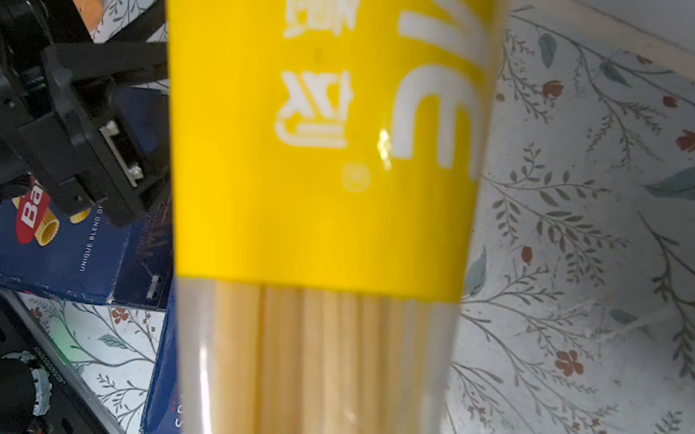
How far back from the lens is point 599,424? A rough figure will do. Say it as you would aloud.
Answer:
twenty-five centimetres
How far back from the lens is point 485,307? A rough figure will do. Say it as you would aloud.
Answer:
twenty-eight centimetres
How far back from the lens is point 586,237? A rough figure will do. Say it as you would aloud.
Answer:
twenty-seven centimetres
